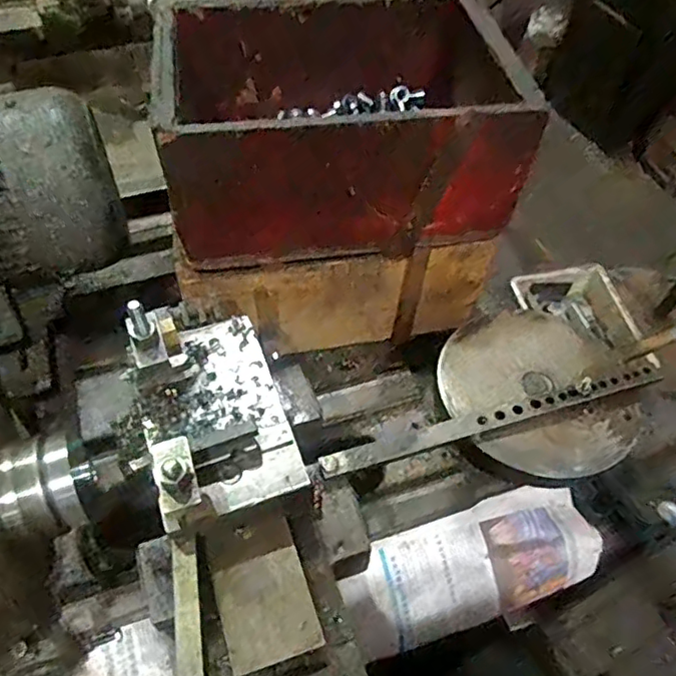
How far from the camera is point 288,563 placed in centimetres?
43.7

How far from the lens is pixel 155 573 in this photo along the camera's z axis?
0.446 m

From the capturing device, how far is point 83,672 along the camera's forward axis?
499mm

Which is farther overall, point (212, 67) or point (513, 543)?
point (212, 67)

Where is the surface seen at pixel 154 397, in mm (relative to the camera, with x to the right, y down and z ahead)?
(-150, 49, 470)

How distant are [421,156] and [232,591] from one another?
410 millimetres

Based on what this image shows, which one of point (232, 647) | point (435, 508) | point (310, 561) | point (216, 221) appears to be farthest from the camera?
point (216, 221)

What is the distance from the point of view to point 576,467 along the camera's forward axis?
52.8cm

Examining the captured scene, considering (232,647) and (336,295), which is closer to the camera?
(232,647)

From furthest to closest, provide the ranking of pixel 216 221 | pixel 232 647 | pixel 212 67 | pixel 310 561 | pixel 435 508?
pixel 212 67 → pixel 216 221 → pixel 435 508 → pixel 310 561 → pixel 232 647

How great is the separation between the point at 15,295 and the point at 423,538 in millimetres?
525

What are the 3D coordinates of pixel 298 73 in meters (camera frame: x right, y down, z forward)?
(-0.047, -0.311, 0.707)

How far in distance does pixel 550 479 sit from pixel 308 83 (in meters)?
0.522

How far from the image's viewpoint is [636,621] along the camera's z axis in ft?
3.919

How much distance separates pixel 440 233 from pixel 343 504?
0.308 m

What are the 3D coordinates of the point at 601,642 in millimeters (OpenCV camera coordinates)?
(550, 638, 1206)

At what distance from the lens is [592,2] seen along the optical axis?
2.383 metres

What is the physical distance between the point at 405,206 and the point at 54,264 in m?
0.377

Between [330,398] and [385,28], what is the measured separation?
43.6 centimetres

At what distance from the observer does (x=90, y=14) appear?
1039 mm

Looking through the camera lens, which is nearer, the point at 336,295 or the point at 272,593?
the point at 272,593

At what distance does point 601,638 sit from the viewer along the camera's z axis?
3.962 ft

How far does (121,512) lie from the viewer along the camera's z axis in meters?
0.606
